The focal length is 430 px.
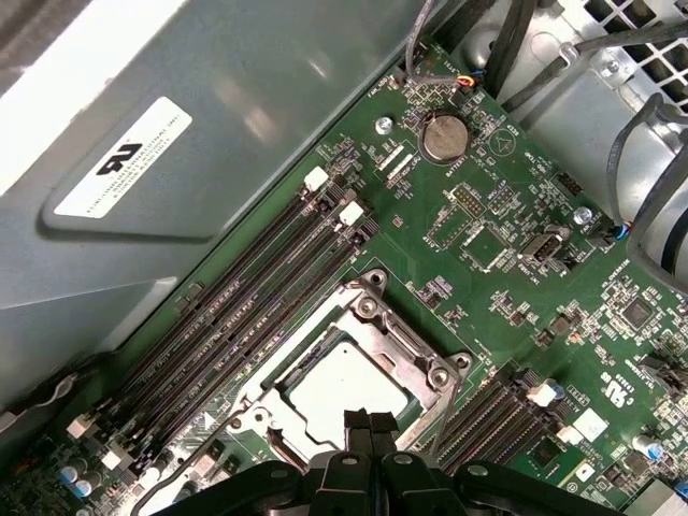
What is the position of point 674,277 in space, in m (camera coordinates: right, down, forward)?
(0.151, 0.006, 0.192)

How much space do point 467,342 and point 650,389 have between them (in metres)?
0.092

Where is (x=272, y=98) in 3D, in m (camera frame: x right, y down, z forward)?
(-0.020, -0.047, 0.120)

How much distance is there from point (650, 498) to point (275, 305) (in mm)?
196

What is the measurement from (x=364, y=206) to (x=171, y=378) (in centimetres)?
11.9

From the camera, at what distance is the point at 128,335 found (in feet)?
0.649

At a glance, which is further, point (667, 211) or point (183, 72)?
point (667, 211)

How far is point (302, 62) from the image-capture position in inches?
4.62

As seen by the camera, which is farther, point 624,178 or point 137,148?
point 624,178

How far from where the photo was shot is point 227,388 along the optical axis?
0.646 feet

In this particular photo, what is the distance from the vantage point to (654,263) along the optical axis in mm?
190

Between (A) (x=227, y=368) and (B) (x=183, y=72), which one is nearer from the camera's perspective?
(B) (x=183, y=72)

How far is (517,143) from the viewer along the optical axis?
19.4cm

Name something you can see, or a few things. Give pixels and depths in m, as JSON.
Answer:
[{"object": "cpu cover", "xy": [414, 348], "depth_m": 0.191}]

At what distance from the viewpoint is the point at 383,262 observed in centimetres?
19.6

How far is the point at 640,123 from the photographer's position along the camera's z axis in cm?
20.5

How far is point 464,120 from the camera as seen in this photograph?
19.3 centimetres

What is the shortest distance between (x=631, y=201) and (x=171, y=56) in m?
0.221
